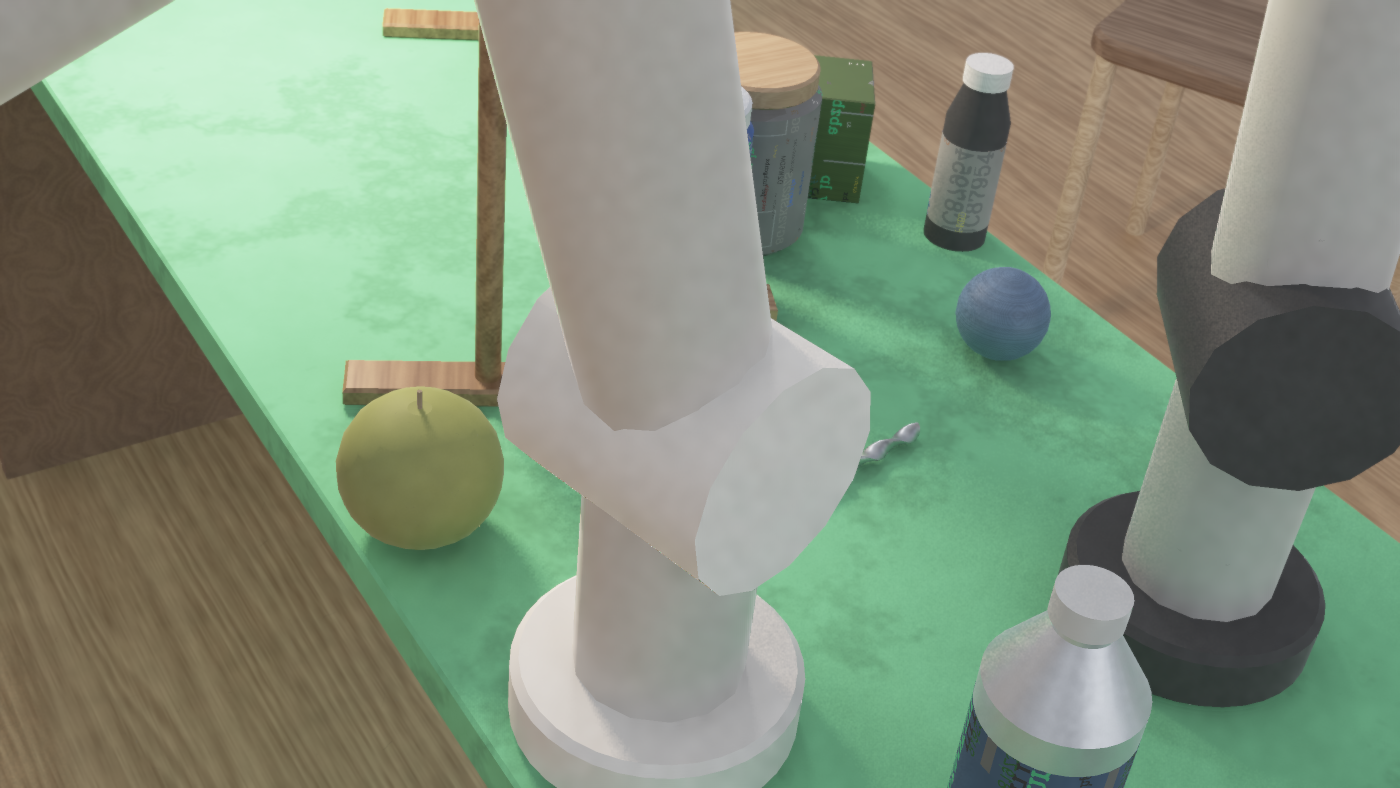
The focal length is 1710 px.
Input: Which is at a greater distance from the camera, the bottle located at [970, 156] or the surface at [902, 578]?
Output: the bottle located at [970, 156]
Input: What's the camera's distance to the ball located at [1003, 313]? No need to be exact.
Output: about 40 inches
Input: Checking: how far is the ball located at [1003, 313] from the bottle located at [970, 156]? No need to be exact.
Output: about 6 inches
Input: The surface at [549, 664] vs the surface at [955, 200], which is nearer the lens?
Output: the surface at [549, 664]
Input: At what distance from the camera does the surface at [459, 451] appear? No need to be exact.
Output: about 33 inches
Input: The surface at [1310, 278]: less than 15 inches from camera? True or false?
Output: false
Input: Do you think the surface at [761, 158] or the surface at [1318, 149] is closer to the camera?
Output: the surface at [1318, 149]
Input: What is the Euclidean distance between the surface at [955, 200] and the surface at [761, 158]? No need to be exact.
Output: about 6 inches
